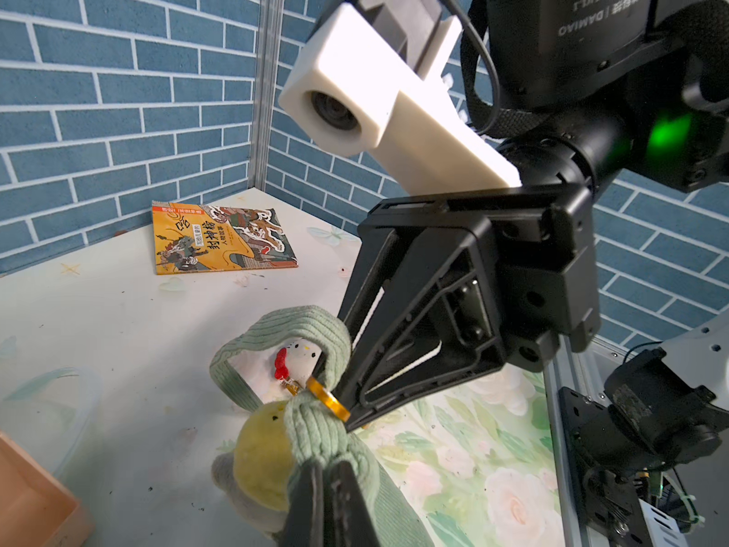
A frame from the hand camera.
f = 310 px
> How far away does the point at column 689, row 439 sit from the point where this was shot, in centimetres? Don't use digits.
Thirty-three centimetres.
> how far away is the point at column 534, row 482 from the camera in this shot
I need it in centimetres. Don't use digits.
Thirty-seven centimetres.
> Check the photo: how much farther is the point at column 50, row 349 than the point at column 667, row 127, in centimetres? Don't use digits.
Twelve centimetres.
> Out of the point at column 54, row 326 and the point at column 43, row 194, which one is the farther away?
The point at column 43, row 194.
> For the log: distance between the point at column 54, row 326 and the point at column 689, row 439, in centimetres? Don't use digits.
Sixty-seven centimetres.
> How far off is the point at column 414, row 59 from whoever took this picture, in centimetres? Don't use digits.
Ten centimetres.
